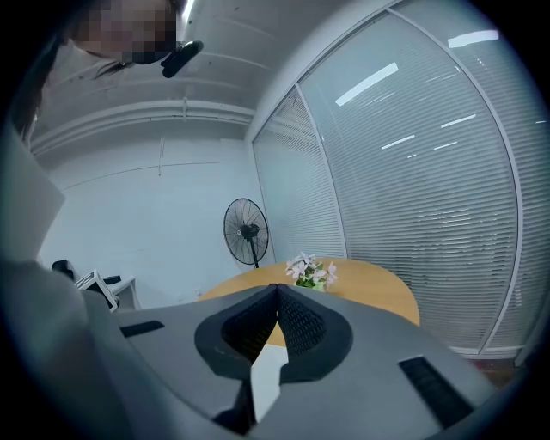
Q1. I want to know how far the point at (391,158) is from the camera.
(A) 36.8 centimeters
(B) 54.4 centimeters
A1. (B)

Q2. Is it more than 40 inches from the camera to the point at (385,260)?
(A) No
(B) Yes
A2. (A)

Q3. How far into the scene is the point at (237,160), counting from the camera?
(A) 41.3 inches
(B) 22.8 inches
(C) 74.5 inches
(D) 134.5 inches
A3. (C)

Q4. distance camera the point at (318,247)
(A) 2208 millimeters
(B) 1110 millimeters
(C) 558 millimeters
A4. (B)

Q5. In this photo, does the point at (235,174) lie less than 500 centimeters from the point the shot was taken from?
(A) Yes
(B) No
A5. (A)

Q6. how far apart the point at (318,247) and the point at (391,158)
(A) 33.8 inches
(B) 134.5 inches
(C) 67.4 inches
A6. (A)

